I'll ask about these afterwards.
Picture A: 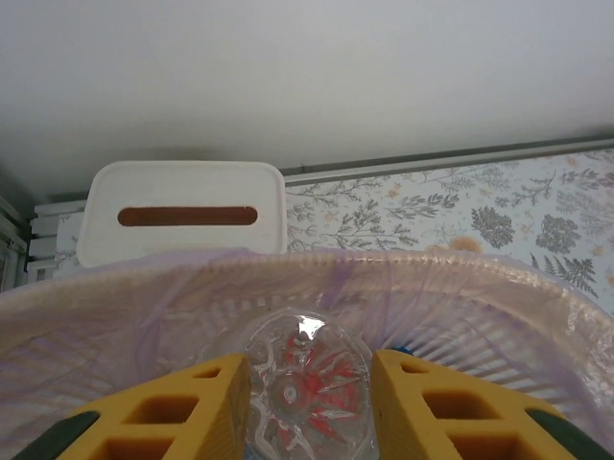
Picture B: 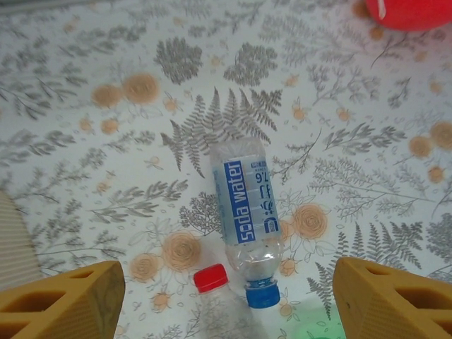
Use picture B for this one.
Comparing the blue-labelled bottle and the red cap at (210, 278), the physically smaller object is the red cap.
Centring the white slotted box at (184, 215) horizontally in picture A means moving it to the right.
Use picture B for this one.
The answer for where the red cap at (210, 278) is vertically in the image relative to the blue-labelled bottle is down.
